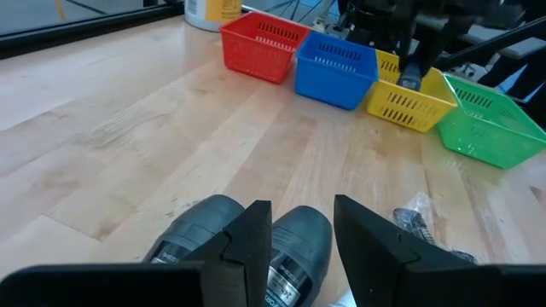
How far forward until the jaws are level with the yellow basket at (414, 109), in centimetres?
27.4
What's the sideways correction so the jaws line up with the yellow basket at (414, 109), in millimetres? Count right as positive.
176
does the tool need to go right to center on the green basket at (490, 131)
Yep.
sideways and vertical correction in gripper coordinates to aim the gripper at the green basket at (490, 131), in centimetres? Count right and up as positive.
(24.5, -2.7)
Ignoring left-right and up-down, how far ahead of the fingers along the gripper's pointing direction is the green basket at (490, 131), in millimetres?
221
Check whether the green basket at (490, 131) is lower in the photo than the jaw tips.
Nope.
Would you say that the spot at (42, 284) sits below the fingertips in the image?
Yep.
